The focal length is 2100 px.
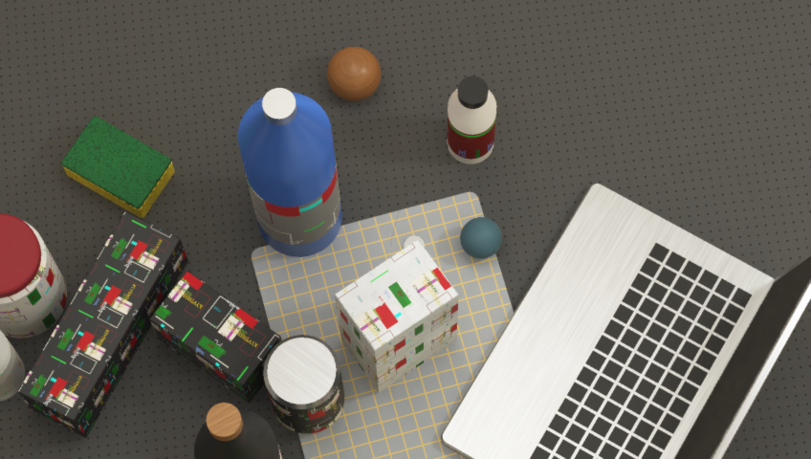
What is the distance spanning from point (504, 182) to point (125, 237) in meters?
0.399

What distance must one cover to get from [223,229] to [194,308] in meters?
0.134

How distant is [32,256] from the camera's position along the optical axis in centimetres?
201.7

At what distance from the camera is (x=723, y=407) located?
6.490ft

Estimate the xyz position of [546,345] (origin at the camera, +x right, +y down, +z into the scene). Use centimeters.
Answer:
(14.2, 11.7, 211.9)

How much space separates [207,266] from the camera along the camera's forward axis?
7.106 feet

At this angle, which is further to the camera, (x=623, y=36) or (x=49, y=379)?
(x=623, y=36)

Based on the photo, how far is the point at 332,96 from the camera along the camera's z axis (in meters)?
2.225

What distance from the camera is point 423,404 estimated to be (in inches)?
83.21

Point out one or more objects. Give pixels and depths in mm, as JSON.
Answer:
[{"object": "ball", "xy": [354, 74], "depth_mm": 2174}, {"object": "bottle", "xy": [291, 172], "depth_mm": 1941}]

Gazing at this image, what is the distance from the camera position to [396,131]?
7.255ft

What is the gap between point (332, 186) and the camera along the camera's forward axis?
2.042m

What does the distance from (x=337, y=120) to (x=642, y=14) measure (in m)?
0.347

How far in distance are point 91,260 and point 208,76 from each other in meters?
0.236

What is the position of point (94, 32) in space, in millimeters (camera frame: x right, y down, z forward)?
(-334, -211, 2252)

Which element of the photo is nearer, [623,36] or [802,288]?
[802,288]

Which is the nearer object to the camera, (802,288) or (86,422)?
(802,288)

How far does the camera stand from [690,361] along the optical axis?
2.112 m
